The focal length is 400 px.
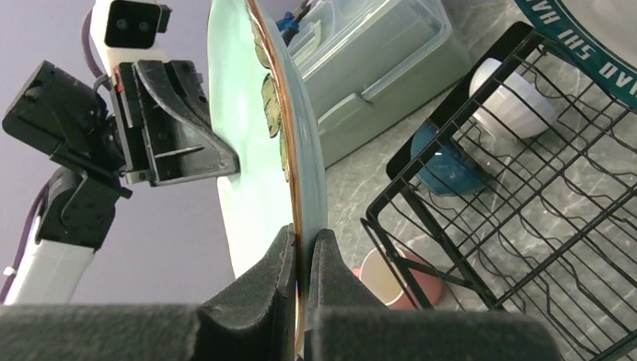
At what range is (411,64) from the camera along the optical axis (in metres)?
0.616

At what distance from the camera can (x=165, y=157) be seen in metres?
0.317

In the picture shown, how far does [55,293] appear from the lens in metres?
0.399

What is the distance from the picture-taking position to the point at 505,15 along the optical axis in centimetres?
65.6

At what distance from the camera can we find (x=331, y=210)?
2.625 ft

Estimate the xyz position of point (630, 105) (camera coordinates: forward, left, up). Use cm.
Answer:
(29.5, -23.4, 5.6)

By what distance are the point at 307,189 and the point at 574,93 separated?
54.4 cm

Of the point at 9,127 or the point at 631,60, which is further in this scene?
the point at 9,127

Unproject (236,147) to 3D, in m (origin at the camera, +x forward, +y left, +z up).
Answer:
(0.285, 0.059, 0.023)

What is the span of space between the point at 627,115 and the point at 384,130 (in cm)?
37.7

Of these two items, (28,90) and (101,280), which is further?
(101,280)

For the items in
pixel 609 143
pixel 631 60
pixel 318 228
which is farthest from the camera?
pixel 609 143

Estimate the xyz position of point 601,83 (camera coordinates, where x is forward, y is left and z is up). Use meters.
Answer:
(0.304, -0.219, 0.075)

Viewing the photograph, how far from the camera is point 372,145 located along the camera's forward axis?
77.9 centimetres

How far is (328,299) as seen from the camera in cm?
8.0

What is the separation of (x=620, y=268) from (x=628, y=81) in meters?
0.243

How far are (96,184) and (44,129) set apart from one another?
0.210 ft

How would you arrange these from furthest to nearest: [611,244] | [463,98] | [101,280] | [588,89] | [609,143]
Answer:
[101,280] > [463,98] > [588,89] > [609,143] > [611,244]

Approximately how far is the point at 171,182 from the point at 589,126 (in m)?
0.501

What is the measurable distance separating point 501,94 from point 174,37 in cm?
60.5

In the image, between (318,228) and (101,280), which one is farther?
(101,280)

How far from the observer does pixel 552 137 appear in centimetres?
53.0

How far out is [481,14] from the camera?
69.3 centimetres
